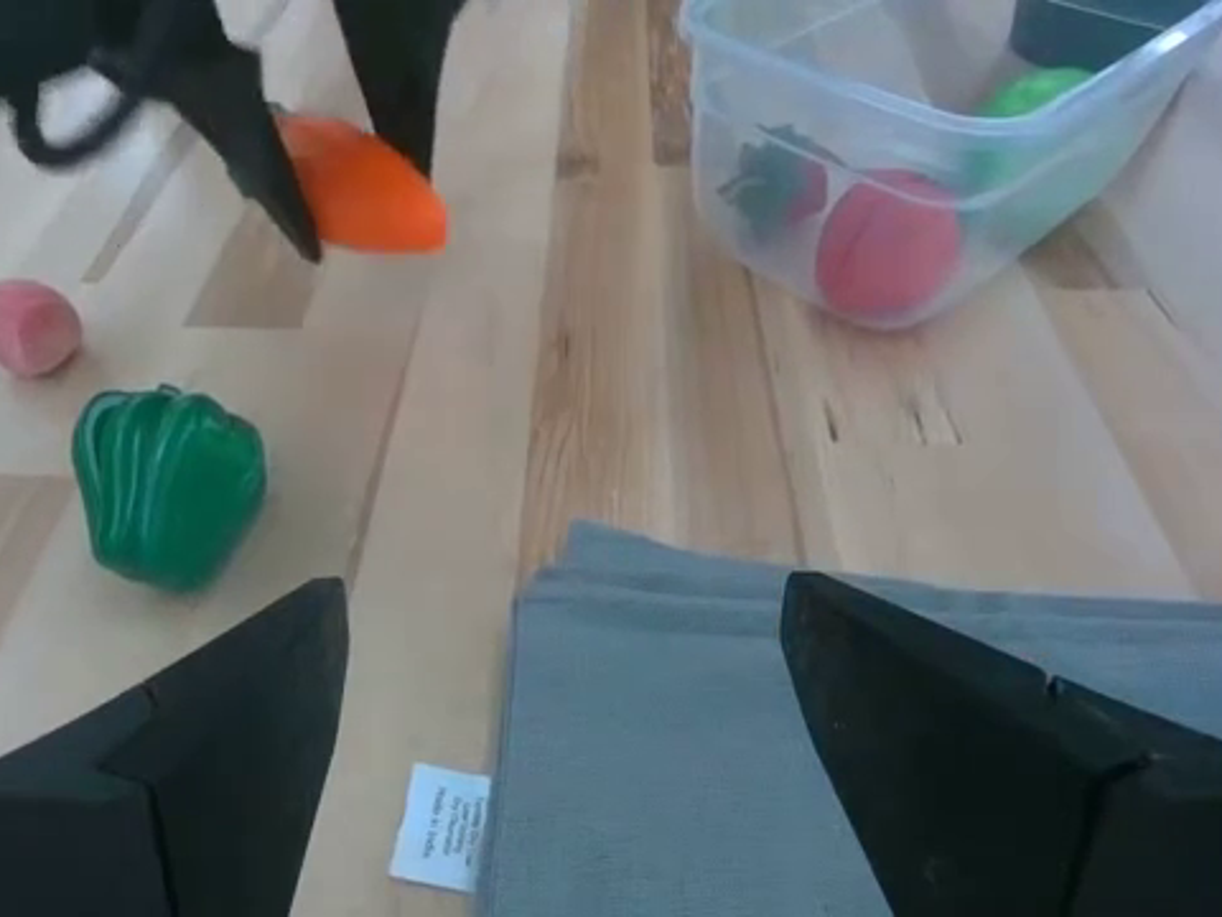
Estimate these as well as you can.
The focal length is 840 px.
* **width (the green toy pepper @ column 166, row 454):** 5.0 centimetres
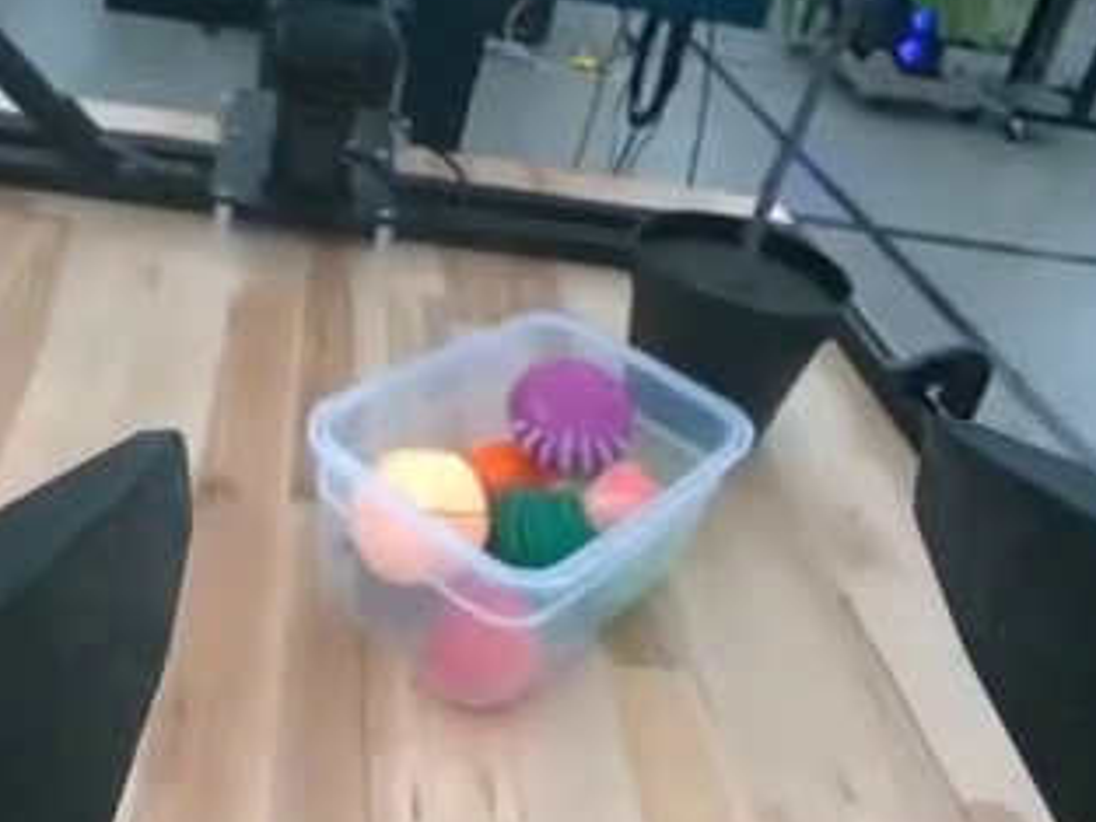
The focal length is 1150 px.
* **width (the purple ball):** 5.3 centimetres
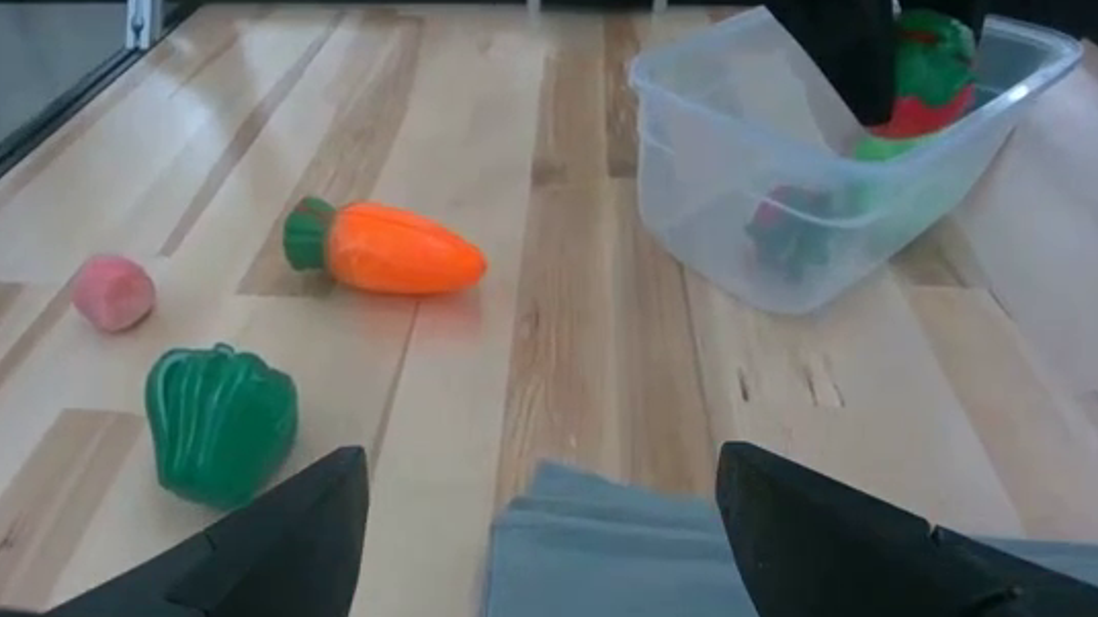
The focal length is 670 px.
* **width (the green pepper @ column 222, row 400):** 4.7 centimetres
